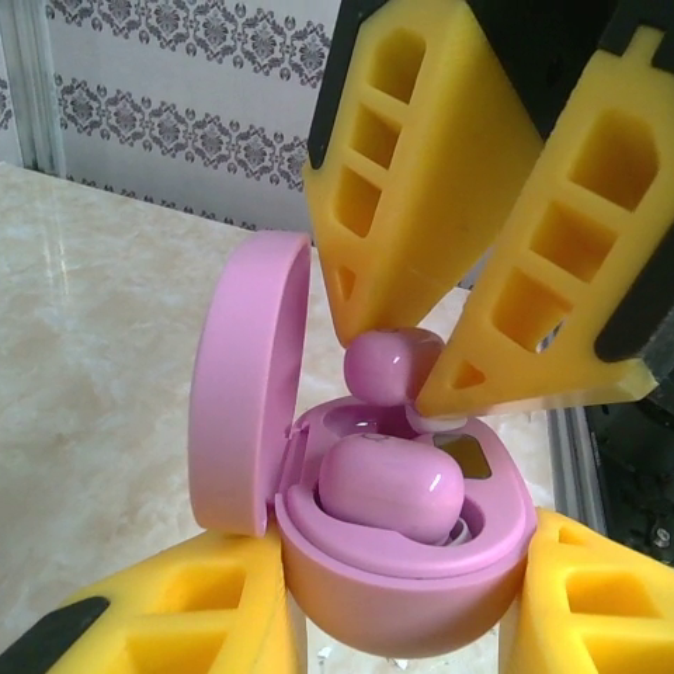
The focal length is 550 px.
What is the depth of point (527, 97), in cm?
10.2
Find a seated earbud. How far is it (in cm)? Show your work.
Position in the image: (388, 485)
Opposite edges: (322, 463), (462, 504)
Apparent size = √((462 - 322)² + (504 - 463)²) = 146 px
Physical size ≈ 2.1 cm
Depth = focal length × physical size / apparent size = 550 × 2.1 / 146 = 7.9 cm
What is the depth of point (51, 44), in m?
0.69
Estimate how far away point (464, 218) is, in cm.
10.8
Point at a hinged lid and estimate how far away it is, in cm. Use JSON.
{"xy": [242, 395], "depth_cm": 6.8}
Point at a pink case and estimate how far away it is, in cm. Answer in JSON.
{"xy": [382, 576], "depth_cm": 6.9}
